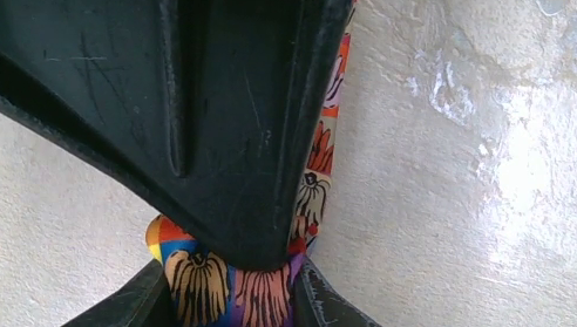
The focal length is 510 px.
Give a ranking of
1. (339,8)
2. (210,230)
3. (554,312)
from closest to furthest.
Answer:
1. (339,8)
2. (210,230)
3. (554,312)

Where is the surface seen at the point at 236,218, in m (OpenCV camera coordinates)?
(-0.011, 0.011, 0.103)

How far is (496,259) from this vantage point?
15.2 centimetres

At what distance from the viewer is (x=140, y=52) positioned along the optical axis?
0.256ft

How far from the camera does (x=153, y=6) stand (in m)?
0.073

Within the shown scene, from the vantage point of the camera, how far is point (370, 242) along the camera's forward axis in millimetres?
155

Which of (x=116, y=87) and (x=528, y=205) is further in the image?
(x=528, y=205)

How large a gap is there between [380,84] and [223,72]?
89mm

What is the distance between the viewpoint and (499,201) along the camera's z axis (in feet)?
0.502

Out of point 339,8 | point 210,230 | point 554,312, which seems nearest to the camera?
point 339,8

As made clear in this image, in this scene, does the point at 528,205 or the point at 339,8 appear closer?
the point at 339,8

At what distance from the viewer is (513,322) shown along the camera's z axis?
0.150 m

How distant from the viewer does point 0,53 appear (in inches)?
3.13

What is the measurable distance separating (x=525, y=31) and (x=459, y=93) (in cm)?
2.7

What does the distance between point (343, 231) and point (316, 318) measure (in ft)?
0.211

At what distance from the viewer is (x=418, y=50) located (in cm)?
15.9

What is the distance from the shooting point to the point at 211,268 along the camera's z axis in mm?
118

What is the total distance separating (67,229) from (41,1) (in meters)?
0.106

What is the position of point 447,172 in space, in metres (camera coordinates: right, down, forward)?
(0.048, 0.003, 0.155)

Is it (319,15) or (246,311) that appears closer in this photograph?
(319,15)

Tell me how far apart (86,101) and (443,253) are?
0.112 metres

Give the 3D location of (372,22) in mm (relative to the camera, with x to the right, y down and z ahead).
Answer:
(26, -44, 161)

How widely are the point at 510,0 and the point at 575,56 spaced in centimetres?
2.5
